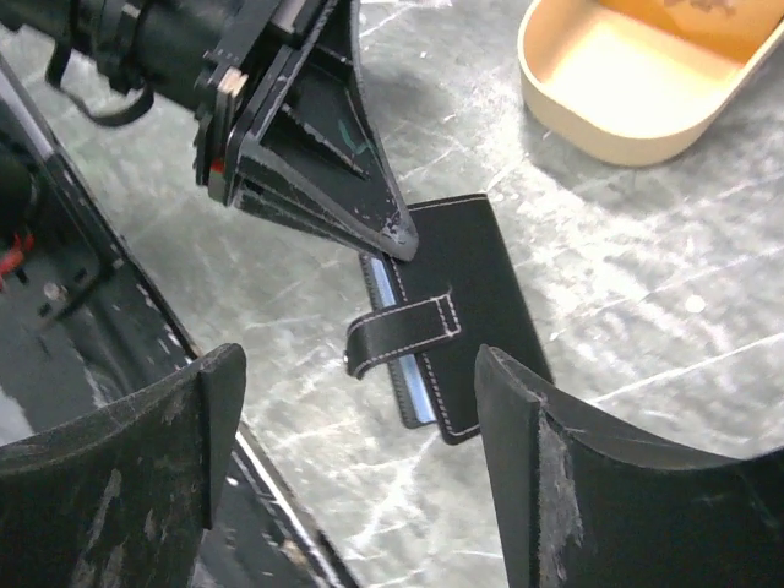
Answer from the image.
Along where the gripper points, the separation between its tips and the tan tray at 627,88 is 18.5 cm.
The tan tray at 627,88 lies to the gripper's right.
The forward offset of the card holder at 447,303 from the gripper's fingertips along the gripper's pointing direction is 6.3 cm.
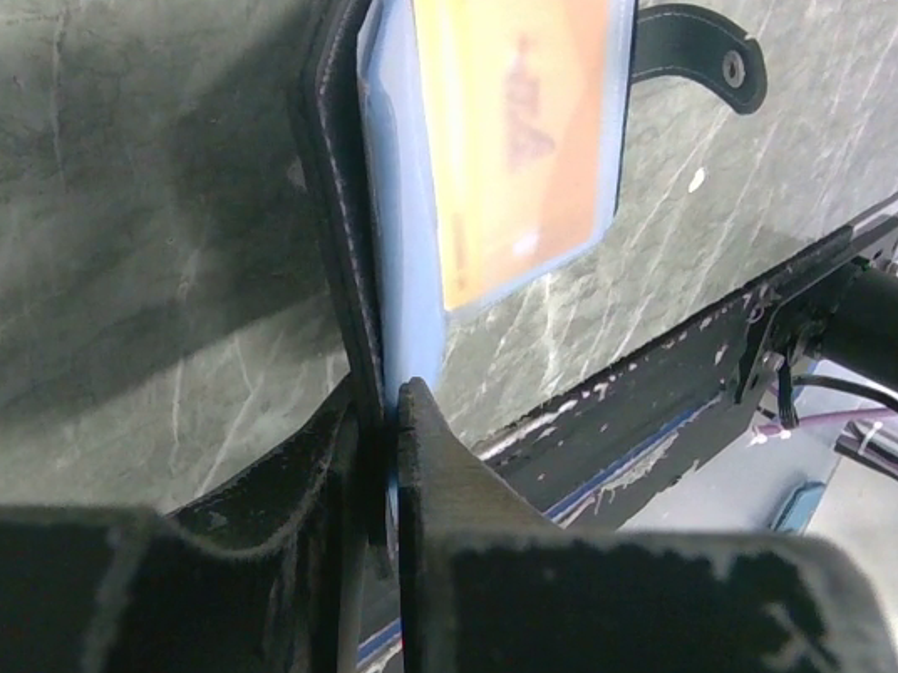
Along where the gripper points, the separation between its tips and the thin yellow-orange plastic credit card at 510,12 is 6.9 cm.
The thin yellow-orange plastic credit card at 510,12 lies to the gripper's right.
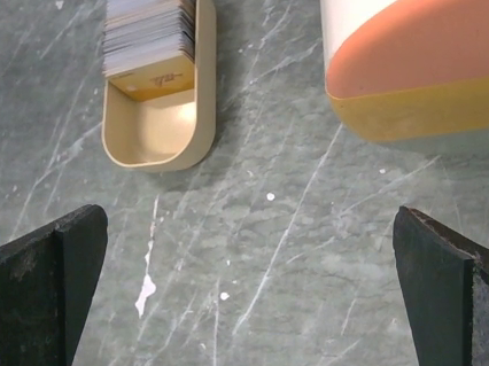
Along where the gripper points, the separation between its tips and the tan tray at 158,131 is 25.4 cm.
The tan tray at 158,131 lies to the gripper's left.
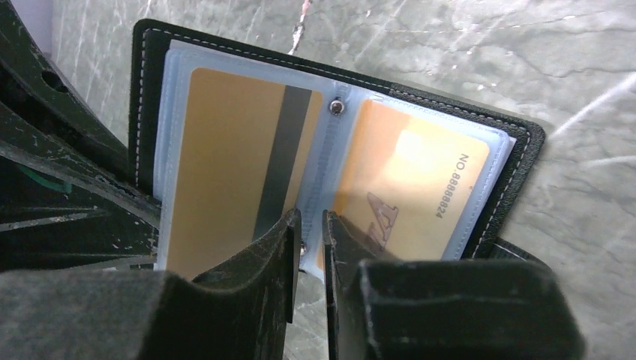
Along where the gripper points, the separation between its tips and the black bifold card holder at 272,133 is 1.3 cm.
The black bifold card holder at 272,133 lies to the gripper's left.
